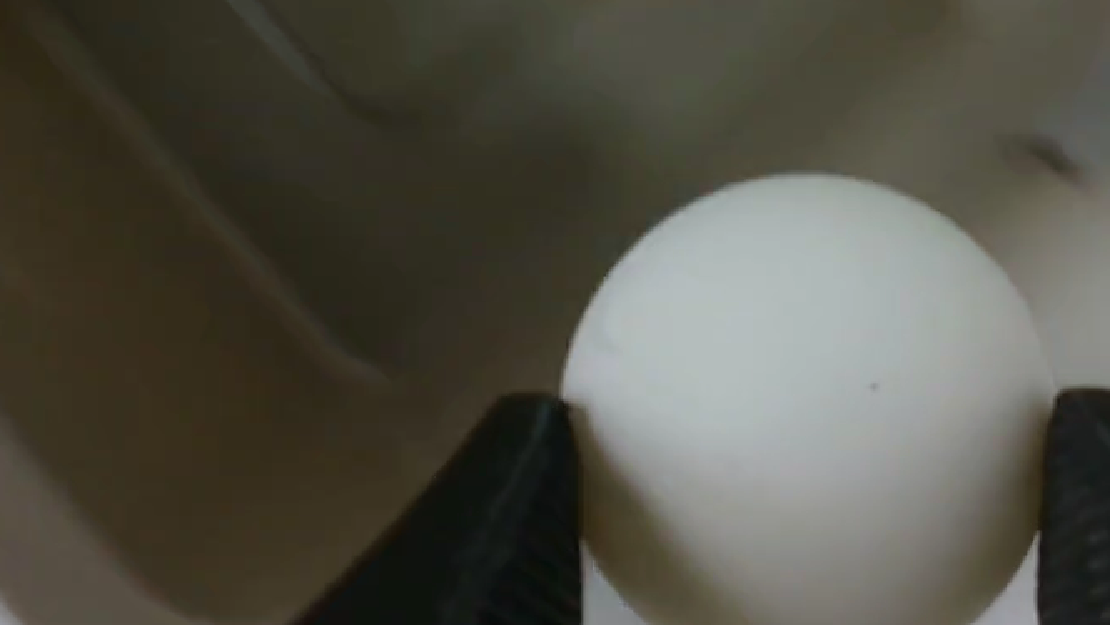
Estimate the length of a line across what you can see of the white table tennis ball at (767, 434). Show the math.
True span ≈ 3.5 cm
Opposite edges: (584, 463), (1052, 391)
Apparent span = √((1052 - 584)² + (463 - 391)²) = 474 px
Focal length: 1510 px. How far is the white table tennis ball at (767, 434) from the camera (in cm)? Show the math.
Depth = focal length × true span / apparent span = 1510 × 3.5 / 474 = 11.1 cm
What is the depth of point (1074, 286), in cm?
26.6
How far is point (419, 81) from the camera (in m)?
0.277
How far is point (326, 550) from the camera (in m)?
0.206
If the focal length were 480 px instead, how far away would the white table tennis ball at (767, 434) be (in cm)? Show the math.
Depth = focal length × true span / apparent span = 480 × 3.5 / 474 = 3.5 cm
